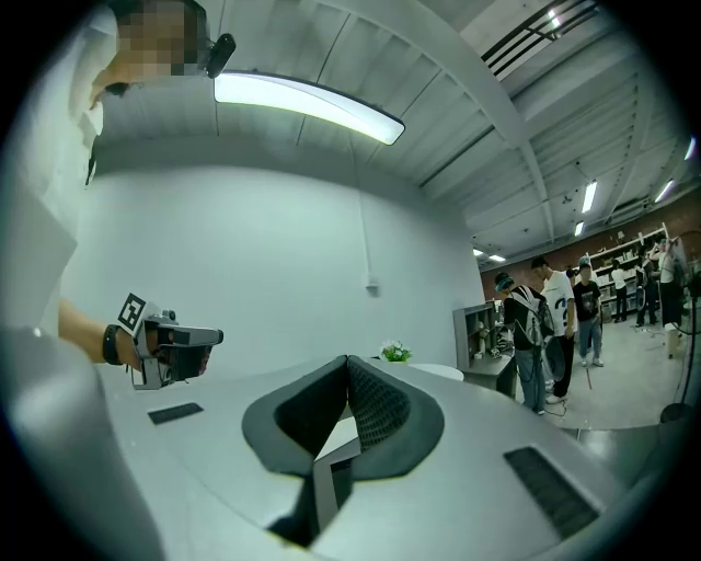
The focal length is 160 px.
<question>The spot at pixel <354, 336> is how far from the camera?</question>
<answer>approx. 104.7 cm</answer>
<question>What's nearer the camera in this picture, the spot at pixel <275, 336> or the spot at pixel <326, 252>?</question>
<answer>the spot at pixel <275, 336></answer>
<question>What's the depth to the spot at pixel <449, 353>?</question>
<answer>approx. 142.2 cm</answer>
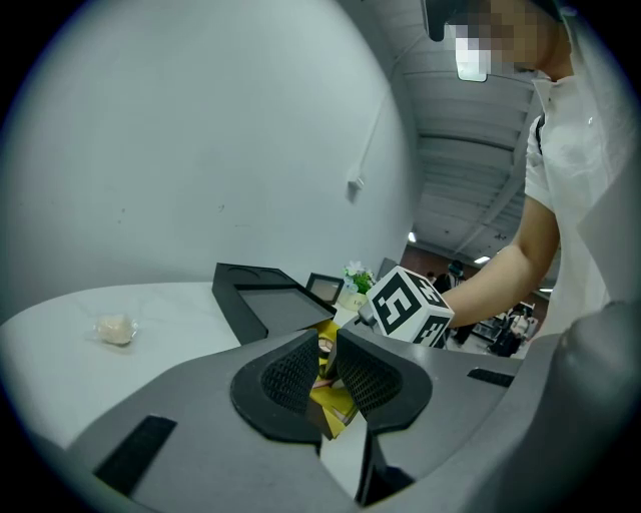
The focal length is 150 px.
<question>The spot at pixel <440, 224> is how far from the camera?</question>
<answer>approx. 331.8 cm</answer>
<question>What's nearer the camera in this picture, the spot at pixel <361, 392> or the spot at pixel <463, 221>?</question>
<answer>the spot at pixel <361, 392></answer>
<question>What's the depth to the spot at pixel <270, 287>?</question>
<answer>approx. 36.0 cm</answer>
